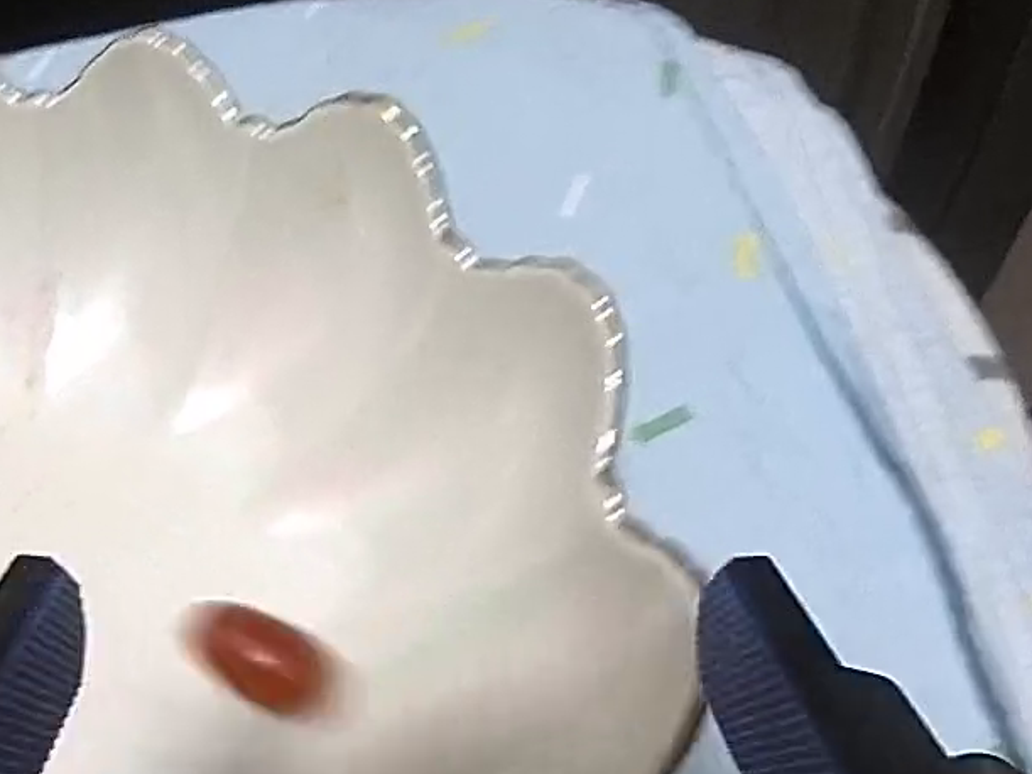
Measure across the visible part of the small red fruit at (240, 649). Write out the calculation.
Real size ≈ 3.3 cm
Edges: (186, 622), (334, 696)
Size in pixels = √((334 - 186)² + (696 - 622)²) = 165 px
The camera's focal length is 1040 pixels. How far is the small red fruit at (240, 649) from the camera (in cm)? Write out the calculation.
Distance = focal length × real size / size in pixels = 1040 × 3.3 / 165 = 20.8 cm
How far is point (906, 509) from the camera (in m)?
0.215
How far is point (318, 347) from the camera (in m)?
0.230
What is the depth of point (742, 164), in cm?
27.7
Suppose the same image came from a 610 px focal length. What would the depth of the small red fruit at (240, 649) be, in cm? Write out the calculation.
Distance = focal length × real size / size in pixels = 610 × 3.3 / 165 = 12.2 cm
